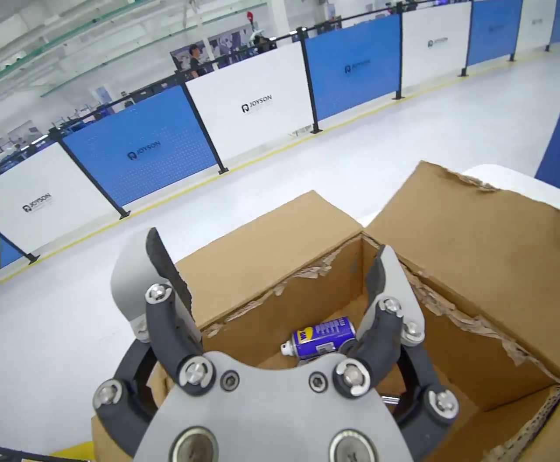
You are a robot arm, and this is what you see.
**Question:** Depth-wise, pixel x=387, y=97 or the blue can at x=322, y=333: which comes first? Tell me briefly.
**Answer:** the blue can at x=322, y=333

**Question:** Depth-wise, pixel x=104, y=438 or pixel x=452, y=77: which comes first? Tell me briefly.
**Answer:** pixel x=104, y=438

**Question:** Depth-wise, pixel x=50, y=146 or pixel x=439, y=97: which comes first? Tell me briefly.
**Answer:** pixel x=50, y=146

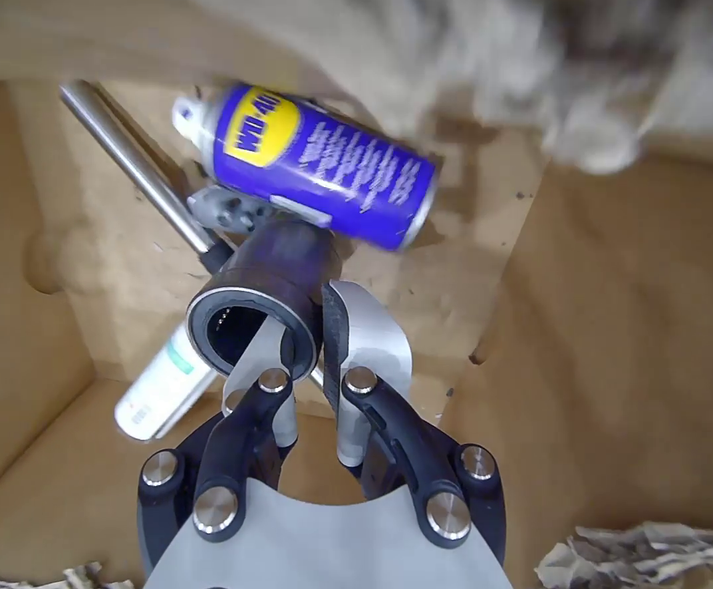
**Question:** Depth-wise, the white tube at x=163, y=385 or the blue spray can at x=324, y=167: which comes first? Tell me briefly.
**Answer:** the blue spray can

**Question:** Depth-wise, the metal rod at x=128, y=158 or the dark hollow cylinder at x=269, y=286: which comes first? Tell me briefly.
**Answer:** the dark hollow cylinder

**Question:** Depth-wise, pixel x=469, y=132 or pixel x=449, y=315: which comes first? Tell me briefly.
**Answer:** pixel x=469, y=132

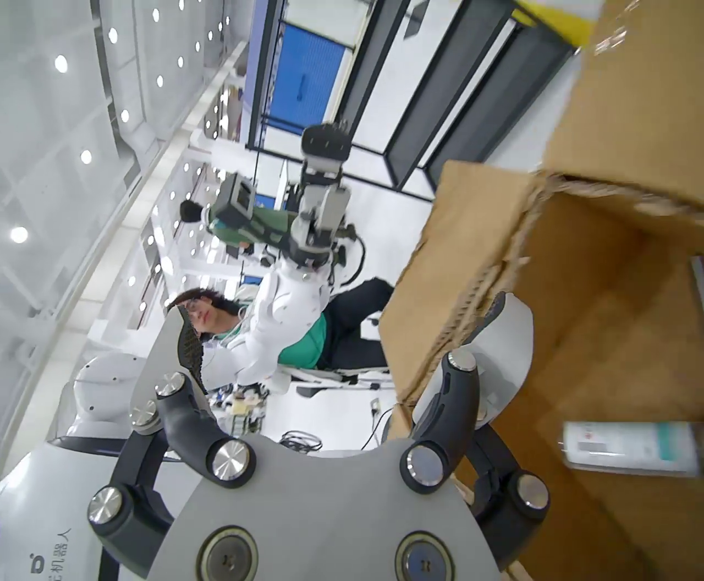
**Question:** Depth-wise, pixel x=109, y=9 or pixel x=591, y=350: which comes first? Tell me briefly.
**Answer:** pixel x=591, y=350

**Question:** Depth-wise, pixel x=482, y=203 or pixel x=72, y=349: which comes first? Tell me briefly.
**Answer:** pixel x=482, y=203

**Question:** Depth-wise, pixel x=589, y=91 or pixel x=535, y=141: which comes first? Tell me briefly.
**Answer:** pixel x=589, y=91

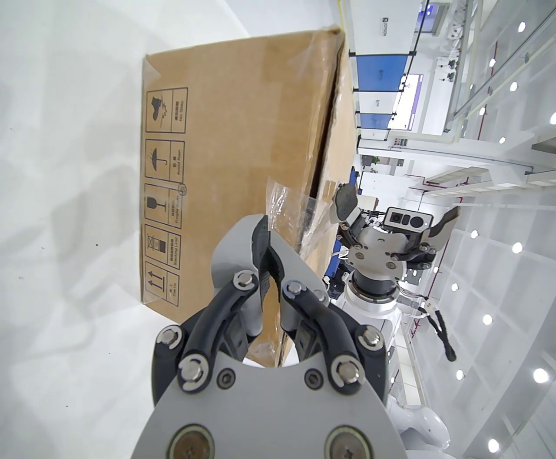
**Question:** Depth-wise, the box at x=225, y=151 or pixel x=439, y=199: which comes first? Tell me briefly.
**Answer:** the box at x=225, y=151

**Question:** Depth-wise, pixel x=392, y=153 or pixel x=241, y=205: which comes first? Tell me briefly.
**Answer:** pixel x=241, y=205

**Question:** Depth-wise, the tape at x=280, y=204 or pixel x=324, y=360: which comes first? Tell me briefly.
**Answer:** pixel x=324, y=360

